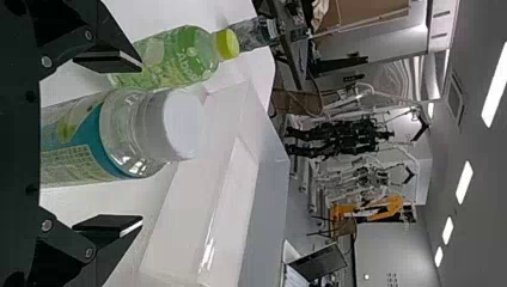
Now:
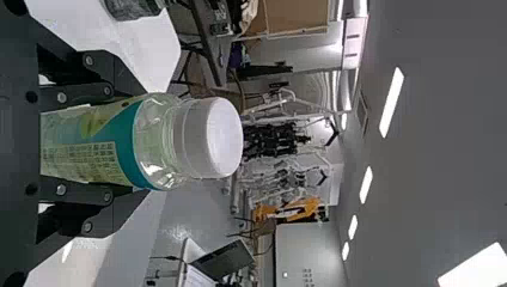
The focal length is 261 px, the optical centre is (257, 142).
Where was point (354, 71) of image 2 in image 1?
[443, 53]
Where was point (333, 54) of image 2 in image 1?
[415, 37]
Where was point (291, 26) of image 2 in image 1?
[365, 15]
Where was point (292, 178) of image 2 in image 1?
[373, 176]
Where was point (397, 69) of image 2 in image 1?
[505, 45]
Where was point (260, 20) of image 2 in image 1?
[332, 15]
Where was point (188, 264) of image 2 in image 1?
[287, 265]
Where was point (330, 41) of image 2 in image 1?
[412, 23]
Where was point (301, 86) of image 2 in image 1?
[378, 77]
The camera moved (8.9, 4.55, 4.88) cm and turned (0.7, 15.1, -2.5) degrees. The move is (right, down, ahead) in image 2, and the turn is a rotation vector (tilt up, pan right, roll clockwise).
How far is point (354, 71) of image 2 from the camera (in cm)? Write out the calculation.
Match in image 1: (443, 53)
Lens distortion: small
Corrected for the turn = (443, 53) rotated by (-0.7, -15.1, 2.5) degrees = (356, 74)
Parallax in y = 74 - 71 = 3 px, too small to triangulate
Estimated depth: about 500.1 cm
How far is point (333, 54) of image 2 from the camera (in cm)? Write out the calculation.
Match in image 1: (415, 37)
Lens distortion: small
Corrected for the turn = (415, 37) rotated by (-0.7, -15.1, 2.5) degrees = (336, 57)
Parallax in x = 336 - 333 = 3 px, too small to triangulate
Estimated depth: about 546.7 cm
